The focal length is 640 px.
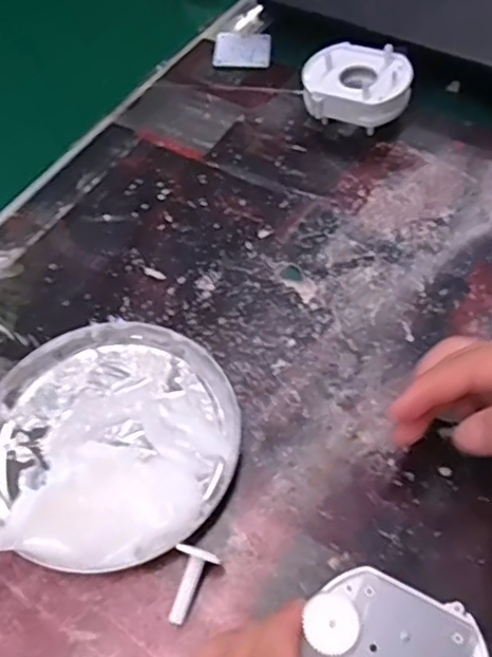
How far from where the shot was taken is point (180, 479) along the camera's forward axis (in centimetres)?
30.5

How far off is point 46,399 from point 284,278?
0.494ft

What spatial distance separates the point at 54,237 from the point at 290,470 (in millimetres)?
214

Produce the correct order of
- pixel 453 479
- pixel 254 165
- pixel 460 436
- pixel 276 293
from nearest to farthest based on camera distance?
pixel 460 436, pixel 453 479, pixel 276 293, pixel 254 165

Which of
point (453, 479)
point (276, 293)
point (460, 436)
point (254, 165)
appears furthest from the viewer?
point (254, 165)

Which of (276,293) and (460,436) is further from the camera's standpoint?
(276,293)

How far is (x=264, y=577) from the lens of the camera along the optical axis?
28.9cm

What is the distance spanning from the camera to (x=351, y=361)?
1.143ft

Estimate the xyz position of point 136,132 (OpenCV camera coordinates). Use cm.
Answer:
(-7.8, -14.0, 46.1)

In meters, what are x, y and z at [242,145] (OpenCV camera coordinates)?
(-0.003, -0.128, 0.450)

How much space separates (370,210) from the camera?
1.339 feet

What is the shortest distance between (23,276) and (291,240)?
0.17m

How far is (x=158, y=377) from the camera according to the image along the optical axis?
0.35 m

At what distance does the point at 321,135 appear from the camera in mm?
451

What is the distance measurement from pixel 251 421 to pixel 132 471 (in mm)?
66

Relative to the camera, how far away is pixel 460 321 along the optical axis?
14.12 inches

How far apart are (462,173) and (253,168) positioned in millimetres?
138

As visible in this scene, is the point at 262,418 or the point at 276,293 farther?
the point at 276,293

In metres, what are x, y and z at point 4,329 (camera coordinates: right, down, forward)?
(-0.139, 0.000, 0.372)

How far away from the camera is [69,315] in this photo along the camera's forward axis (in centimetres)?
37.6

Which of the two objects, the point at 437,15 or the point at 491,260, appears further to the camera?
the point at 437,15

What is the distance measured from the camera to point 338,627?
23.0 cm
